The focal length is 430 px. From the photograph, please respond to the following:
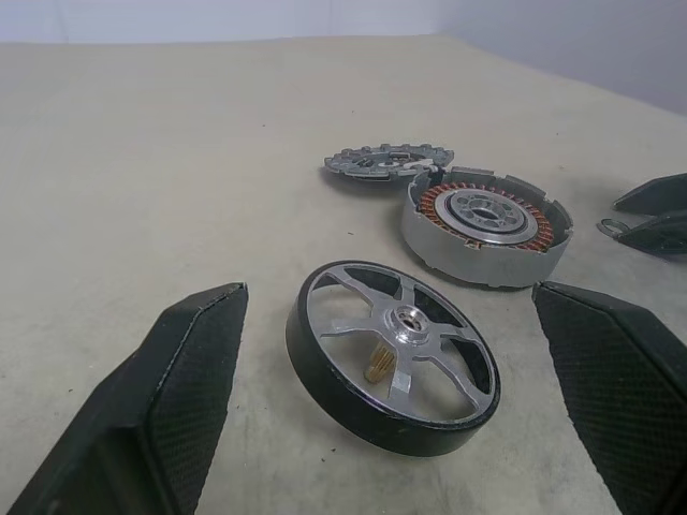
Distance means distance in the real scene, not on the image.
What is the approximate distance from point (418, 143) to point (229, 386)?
1.000ft

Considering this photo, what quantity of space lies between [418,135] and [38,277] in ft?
0.96

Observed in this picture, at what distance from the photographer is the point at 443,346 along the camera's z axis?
0.16 m

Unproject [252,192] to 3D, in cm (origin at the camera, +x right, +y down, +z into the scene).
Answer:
(-5.4, -4.1, 25.7)

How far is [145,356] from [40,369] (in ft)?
0.36

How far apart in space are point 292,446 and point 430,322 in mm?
64

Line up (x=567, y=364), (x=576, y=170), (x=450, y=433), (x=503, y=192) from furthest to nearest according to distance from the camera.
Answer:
(x=576, y=170)
(x=503, y=192)
(x=450, y=433)
(x=567, y=364)

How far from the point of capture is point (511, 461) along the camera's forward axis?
0.456 feet

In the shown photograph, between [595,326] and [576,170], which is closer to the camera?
[595,326]

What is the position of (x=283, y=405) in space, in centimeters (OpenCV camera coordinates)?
(-2.0, 4.9, 14.2)

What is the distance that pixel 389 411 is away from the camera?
0.11 metres

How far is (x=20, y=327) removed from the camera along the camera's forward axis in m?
0.16

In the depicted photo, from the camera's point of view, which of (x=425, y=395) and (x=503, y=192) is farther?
(x=503, y=192)

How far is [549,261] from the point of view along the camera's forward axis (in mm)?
208

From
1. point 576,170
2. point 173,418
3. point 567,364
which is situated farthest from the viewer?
point 576,170

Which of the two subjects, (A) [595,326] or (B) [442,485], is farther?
(B) [442,485]

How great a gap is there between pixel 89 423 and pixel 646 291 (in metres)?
0.26

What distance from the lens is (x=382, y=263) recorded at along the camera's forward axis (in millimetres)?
218

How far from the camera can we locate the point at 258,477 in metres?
0.12

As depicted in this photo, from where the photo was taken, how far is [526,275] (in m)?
0.21

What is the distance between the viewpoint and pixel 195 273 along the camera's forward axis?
0.19m

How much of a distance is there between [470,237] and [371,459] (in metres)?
0.12

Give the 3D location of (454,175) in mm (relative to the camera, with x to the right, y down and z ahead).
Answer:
(70, -53, 267)
